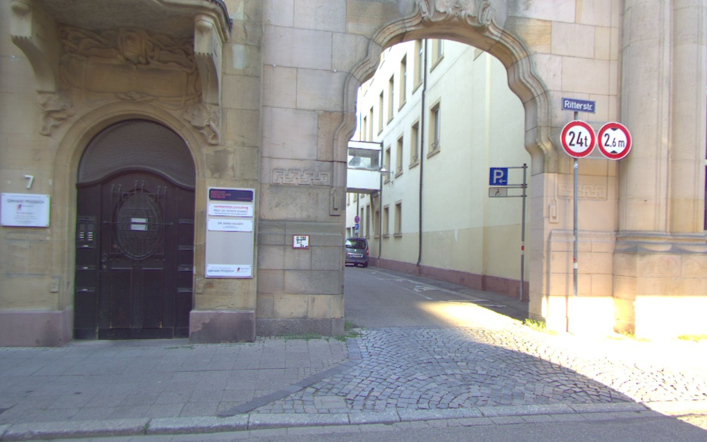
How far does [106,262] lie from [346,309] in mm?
4023

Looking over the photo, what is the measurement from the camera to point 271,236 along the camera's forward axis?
6437mm

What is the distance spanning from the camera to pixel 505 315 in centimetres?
795

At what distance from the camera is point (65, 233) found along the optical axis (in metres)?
5.93

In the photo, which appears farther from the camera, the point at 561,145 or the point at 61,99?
the point at 561,145

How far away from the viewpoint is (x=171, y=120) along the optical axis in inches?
238

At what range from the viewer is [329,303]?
658 cm

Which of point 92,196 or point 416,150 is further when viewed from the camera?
point 416,150

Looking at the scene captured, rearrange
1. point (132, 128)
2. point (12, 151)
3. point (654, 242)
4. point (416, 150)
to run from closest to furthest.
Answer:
point (12, 151) → point (654, 242) → point (132, 128) → point (416, 150)

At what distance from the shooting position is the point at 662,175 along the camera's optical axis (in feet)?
23.7

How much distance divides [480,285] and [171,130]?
898 centimetres

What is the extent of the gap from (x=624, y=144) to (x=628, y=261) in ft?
6.00

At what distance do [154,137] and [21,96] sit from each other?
13.2 feet

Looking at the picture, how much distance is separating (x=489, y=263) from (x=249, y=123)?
7.94m

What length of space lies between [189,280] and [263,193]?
5.19 ft

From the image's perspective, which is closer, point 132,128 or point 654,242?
point 654,242

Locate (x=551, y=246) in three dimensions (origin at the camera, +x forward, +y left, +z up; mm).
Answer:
(7141, -3277, -412)

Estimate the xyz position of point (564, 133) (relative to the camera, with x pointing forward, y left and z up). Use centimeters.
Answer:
(707, -343, 136)

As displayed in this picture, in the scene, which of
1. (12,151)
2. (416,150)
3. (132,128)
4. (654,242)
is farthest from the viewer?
(416,150)

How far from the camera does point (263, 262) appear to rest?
6426mm

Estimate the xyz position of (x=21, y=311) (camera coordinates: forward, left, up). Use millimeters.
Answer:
(5590, 4222, -1107)

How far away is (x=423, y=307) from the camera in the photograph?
28.4 ft

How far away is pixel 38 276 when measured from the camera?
18.6 feet
